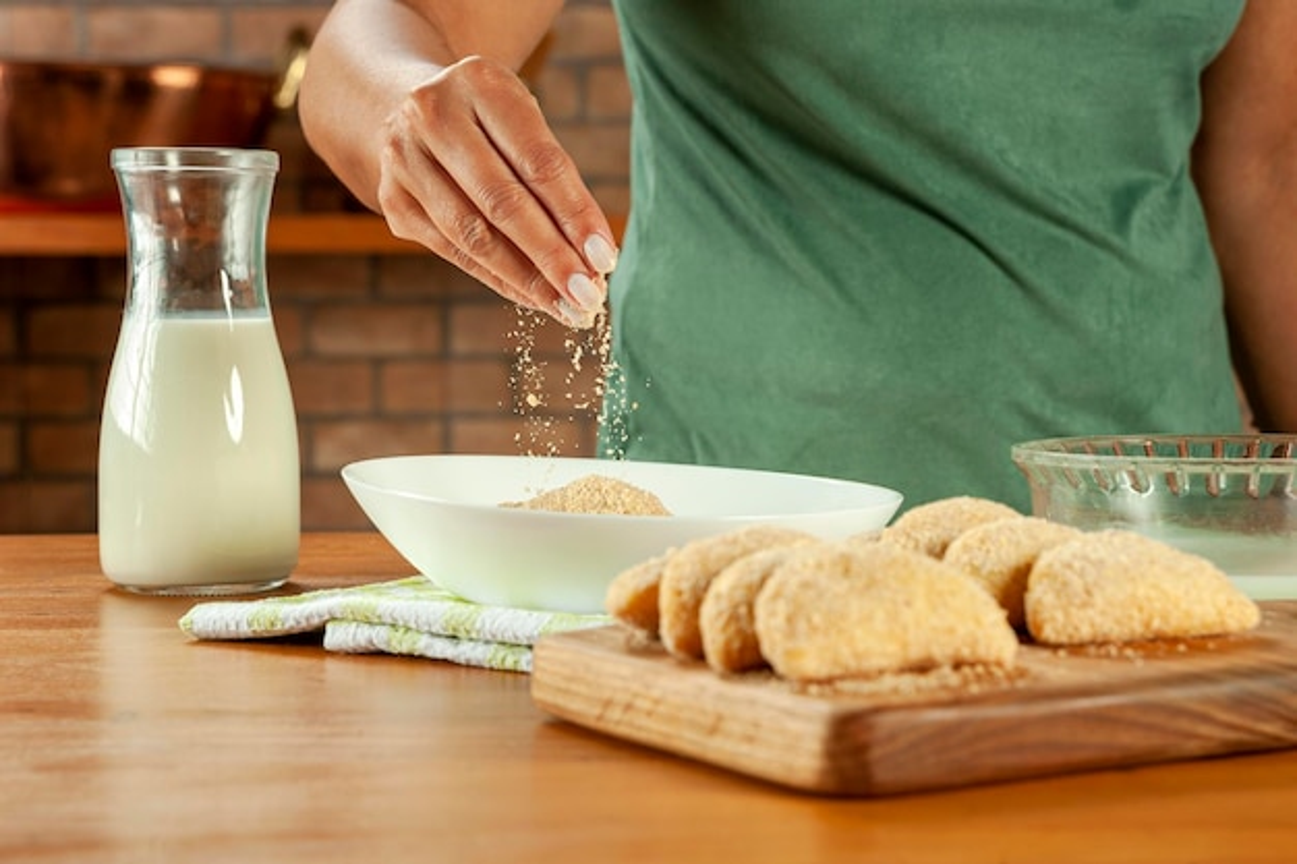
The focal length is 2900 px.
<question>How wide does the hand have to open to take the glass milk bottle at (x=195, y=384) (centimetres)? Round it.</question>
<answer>About 9 centimetres.</answer>
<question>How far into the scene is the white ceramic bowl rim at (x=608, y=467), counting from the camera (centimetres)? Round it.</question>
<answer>About 146 centimetres.</answer>
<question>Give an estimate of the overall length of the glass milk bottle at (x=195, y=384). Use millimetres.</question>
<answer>About 214 millimetres.</answer>
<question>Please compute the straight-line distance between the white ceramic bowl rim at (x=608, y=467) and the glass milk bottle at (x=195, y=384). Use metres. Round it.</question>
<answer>About 0.21 metres.</answer>
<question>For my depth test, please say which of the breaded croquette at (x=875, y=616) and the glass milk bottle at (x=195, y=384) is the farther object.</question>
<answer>The glass milk bottle.</answer>
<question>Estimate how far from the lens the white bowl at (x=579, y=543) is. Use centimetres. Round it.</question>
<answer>About 123 centimetres.</answer>
